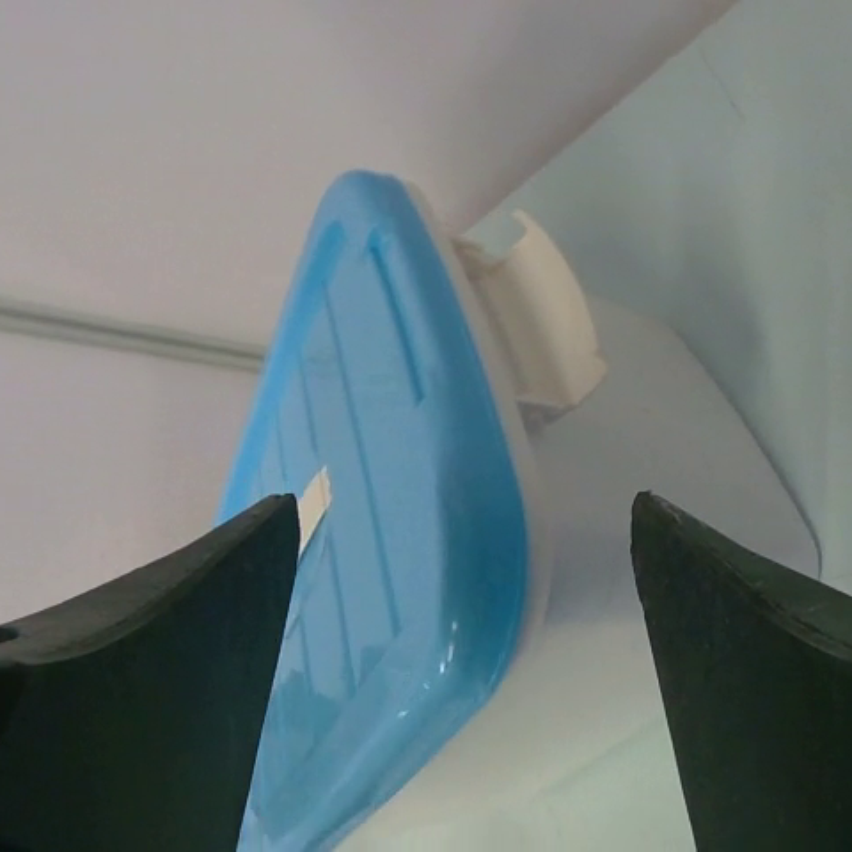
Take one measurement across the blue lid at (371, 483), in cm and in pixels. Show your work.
True size ~ 24.4 cm
Edge pixels: (355, 172), (389, 796)
Apparent size = sqrt((389 - 355)**2 + (796 - 172)**2) = 625 px
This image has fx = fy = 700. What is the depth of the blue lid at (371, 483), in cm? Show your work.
Depth = focal length * true size / apparent size = 700 * 24.4 / 625 = 27.3 cm
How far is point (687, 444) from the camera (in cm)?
29.3
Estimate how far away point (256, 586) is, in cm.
12.1
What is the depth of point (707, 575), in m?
0.102
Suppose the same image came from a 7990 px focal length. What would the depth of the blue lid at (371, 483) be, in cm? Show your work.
Depth = focal length * true size / apparent size = 7990 * 24.4 / 625 = 311.9 cm
